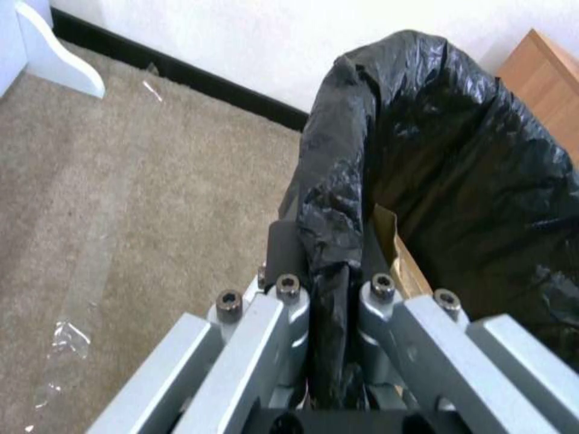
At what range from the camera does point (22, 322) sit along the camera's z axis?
1.378 ft

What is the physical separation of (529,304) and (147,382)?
23.1 centimetres

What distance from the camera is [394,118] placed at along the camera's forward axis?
159mm

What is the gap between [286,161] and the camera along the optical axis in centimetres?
78.1

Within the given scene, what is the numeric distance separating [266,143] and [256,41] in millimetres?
187

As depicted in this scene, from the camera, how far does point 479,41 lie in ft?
2.321

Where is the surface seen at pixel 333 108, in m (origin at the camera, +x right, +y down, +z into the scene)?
(0.019, -0.035, 0.127)

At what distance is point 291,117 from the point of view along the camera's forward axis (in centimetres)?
82.6

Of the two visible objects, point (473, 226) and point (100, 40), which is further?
point (100, 40)

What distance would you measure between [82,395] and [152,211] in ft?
0.838

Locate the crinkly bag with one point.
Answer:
[337, 199]

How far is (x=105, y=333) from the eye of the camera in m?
0.453

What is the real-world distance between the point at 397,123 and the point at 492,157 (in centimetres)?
6.8

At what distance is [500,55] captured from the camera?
73.3 cm

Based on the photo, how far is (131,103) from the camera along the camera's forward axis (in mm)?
662

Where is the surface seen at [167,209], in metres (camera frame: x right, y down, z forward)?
(-0.239, -0.012, 0.586)

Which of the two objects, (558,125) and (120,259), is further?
(558,125)

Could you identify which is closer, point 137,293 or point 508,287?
point 508,287
